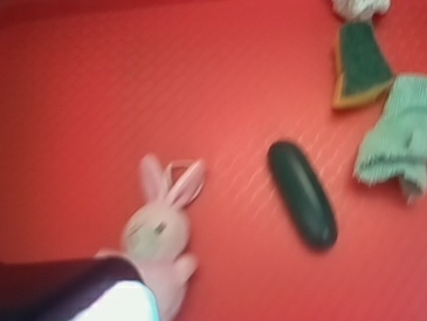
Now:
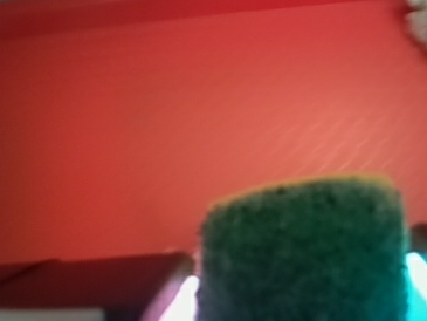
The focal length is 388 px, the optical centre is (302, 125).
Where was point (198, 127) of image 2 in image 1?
[178, 76]
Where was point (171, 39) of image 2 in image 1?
[159, 16]
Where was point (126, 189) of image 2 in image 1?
[122, 121]
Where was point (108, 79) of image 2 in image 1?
[110, 44]
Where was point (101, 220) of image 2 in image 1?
[100, 145]
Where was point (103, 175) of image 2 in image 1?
[104, 111]
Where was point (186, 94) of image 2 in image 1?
[170, 53]
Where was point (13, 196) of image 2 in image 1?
[28, 130]
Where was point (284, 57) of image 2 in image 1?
[243, 28]
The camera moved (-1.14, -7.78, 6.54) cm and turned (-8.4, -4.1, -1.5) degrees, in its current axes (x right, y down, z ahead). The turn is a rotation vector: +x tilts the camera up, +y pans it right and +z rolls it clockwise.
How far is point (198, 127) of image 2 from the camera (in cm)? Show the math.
Same point in image 1: (178, 76)
Lens distortion: small
Corrected for the turn = (178, 76) rotated by (8.4, 4.1, 1.5) degrees = (207, 15)
Disparity in y = 15 - 127 = -112 px
Pixels from centre = 15 - 125 = -110 px
Depth = (focal length * move down - pixels from centre * move ahead) / disparity = (388 * (-7.78) - (-110) * 6.54) / (-112) = (-3018.64 - (-719.4)) / (-112) = -2299.24 / (-112) = 20.5 cm
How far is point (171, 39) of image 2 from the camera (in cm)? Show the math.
Same point in image 1: (159, 16)
Lens distortion: small
Corrected for the turn = (159, 16) rotated by (8.4, 4.1, 1.5) degrees = (187, -49)
Disparity in y = -49 - 39 = -88 px
Pixels from centre = -49 - 125 = -174 px
Depth = (focal length * move down - pixels from centre * move ahead) / disparity = (388 * (-7.78) - (-174) * 6.54) / (-88) = (-3018.64 - (-1137.96)) / (-88) = -1880.68 / (-88) = 21.4 cm
